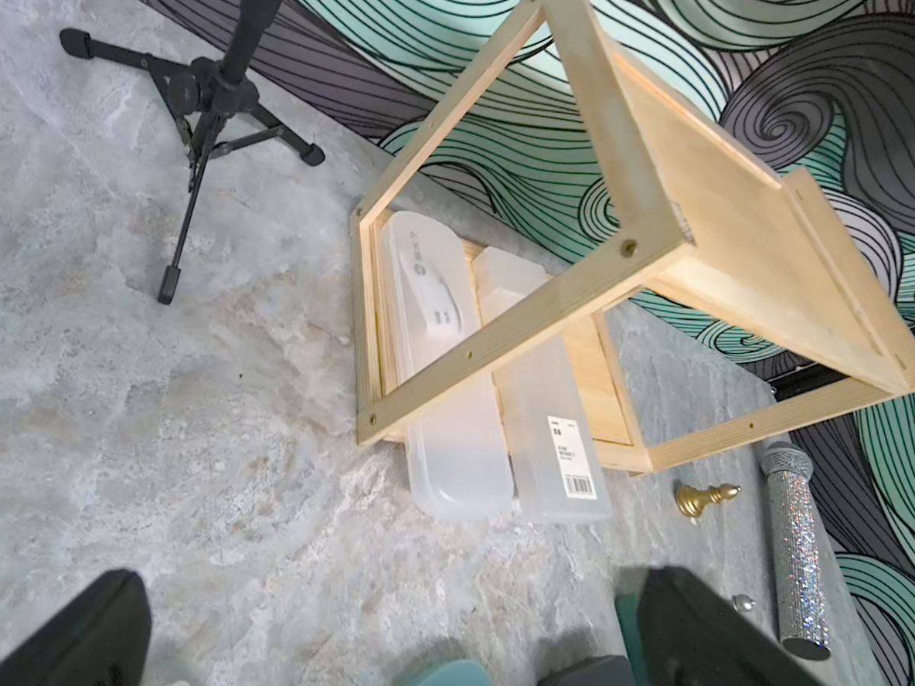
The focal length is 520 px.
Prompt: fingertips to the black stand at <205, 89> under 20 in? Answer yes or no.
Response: Yes

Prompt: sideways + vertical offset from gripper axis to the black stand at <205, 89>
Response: Left: 4.4 in and up: 2.1 in

